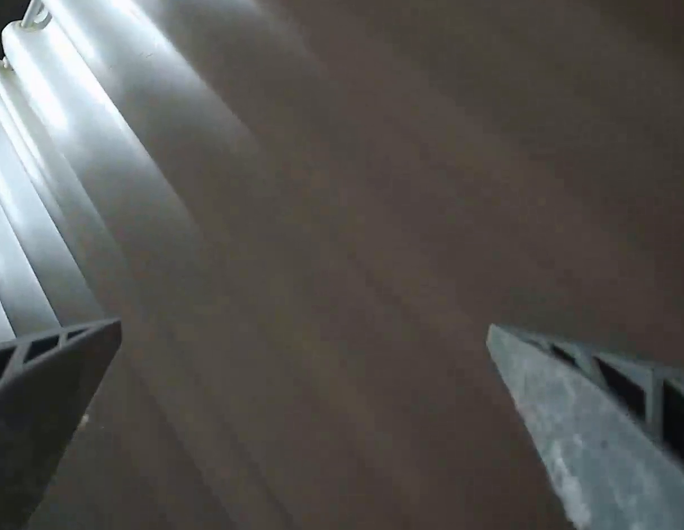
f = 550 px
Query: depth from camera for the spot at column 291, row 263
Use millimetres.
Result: About 1041 millimetres.
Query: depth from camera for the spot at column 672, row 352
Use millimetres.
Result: About 722 millimetres.
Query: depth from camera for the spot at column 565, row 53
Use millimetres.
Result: About 750 millimetres.
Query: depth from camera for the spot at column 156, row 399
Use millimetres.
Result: About 1277 millimetres.
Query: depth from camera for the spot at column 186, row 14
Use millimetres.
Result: About 1174 millimetres.
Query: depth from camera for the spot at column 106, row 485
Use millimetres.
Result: About 1399 millimetres.
